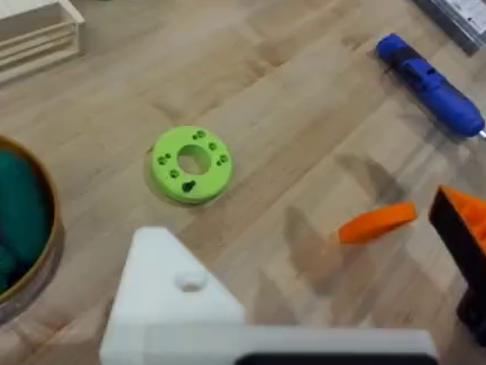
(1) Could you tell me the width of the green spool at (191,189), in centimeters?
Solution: About 8.6 cm, judging by the image.
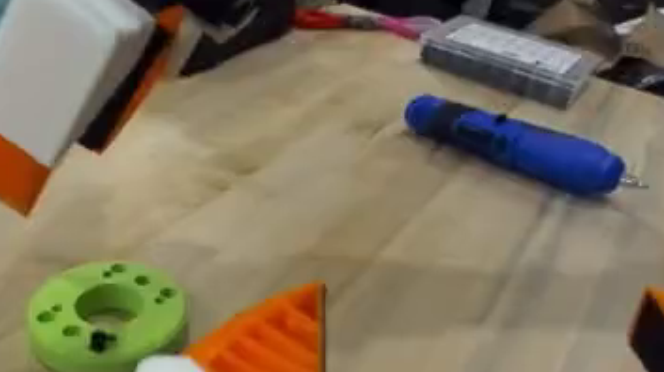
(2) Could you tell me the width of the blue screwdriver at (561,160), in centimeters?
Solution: About 4.1 cm, judging by the image.
